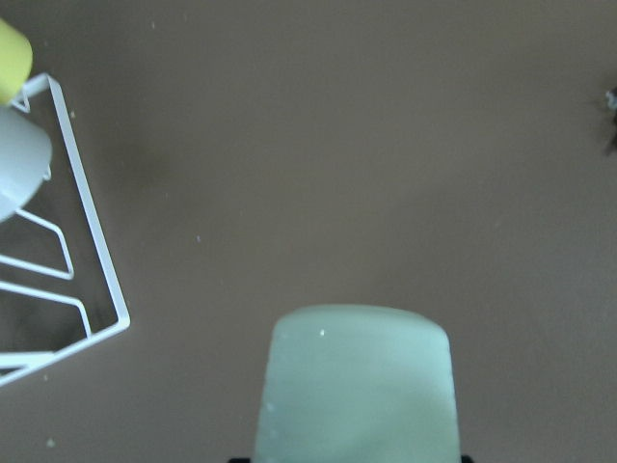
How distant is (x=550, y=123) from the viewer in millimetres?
333

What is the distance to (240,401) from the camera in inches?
12.45

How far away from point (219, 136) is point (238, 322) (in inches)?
5.95

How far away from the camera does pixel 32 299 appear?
35.1 cm

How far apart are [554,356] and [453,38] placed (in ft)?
0.824

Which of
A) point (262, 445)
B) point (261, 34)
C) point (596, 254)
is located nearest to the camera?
point (262, 445)

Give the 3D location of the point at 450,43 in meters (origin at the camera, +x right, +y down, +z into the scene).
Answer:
(0.113, -0.149, 0.358)

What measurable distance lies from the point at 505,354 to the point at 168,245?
0.258m

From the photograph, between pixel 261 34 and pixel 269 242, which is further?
pixel 261 34

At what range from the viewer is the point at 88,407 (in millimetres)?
329

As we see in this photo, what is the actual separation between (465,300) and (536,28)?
0.734 feet

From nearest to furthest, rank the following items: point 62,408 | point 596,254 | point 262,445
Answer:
point 262,445 < point 596,254 < point 62,408

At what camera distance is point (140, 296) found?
1.125ft

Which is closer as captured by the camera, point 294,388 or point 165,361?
point 294,388

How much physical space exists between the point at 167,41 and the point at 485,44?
0.269 meters

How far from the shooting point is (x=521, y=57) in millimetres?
348

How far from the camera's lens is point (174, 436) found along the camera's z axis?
1.038ft

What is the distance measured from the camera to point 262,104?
0.367 meters

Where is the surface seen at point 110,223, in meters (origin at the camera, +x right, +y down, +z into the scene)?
(-0.161, -0.005, 0.360)

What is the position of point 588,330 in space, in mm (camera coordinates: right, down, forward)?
(187, 67, 298)

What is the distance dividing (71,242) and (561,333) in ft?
1.216

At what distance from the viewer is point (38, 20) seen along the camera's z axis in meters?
0.416

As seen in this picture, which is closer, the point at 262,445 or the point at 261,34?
the point at 262,445
